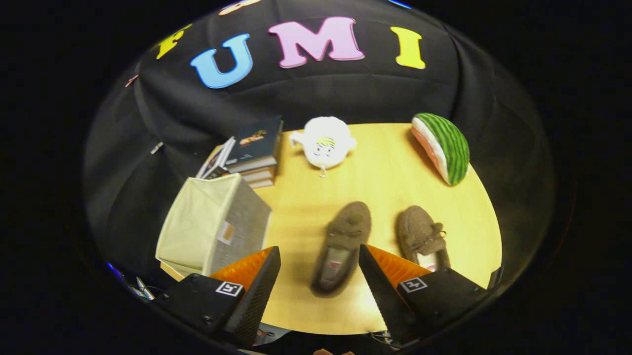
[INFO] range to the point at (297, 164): 54.2 cm
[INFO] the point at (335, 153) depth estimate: 44.8 cm
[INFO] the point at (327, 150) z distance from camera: 44.0 cm
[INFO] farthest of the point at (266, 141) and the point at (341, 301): The point at (266, 141)
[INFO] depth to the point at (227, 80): 51.6 cm
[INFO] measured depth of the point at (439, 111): 64.8 cm
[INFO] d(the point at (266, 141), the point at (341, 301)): 51.7 cm
